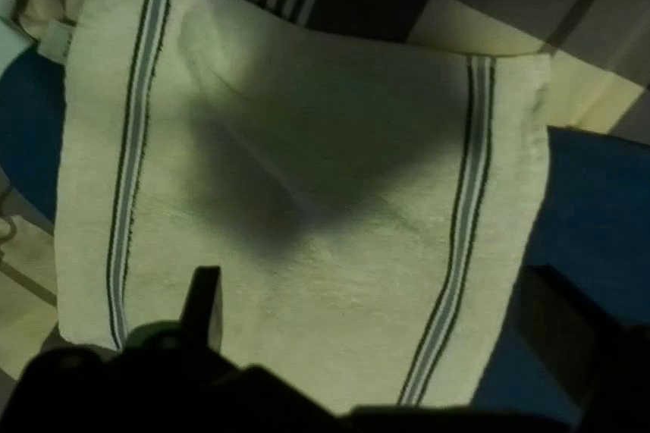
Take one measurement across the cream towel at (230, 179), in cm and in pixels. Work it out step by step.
Actual size ~ 29.8 cm
Edge pixels: (63, 135), (522, 257)
Size in pixels = sqrt((522 - 63)**2 + (257 - 135)**2) = 475 px
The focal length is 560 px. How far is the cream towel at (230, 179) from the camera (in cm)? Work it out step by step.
Depth = focal length * actual size / size in pixels = 560 * 29.8 / 475 = 35.1 cm
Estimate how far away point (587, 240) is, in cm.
35.7
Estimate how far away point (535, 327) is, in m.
0.152
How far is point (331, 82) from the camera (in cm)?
33.2
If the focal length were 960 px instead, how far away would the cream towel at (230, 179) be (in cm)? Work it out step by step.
Depth = focal length * actual size / size in pixels = 960 * 29.8 / 475 = 60.2 cm
